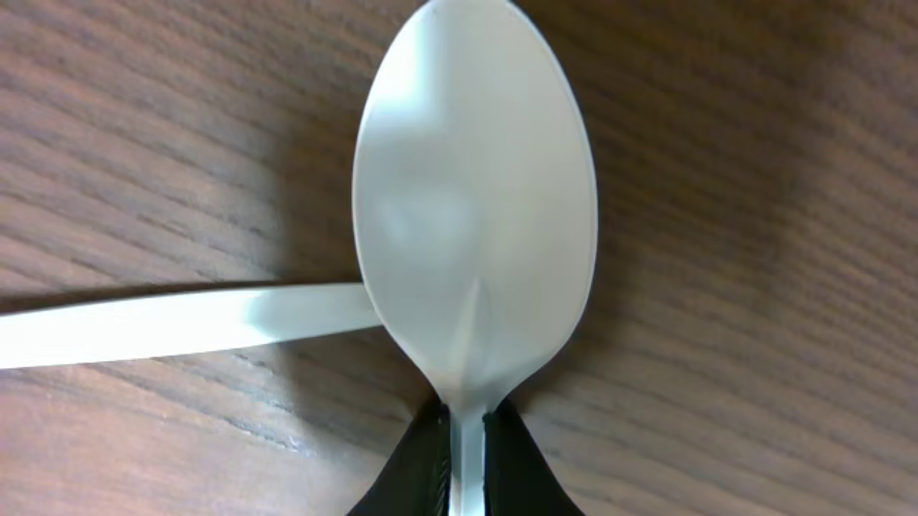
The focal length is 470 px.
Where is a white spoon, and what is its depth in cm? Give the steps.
Location: (476, 177)
Endpoints: (360, 261), (594, 252)
Size in the image = √((594 - 360)² + (261 - 252)²) = 234 px
Real size ≈ 4.0 cm
Distance from the camera = focal length × real size / size in the image = 470 × 4.0 / 234 = 8.0 cm
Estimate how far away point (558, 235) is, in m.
0.079
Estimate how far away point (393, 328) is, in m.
0.084
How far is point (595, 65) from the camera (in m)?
0.074
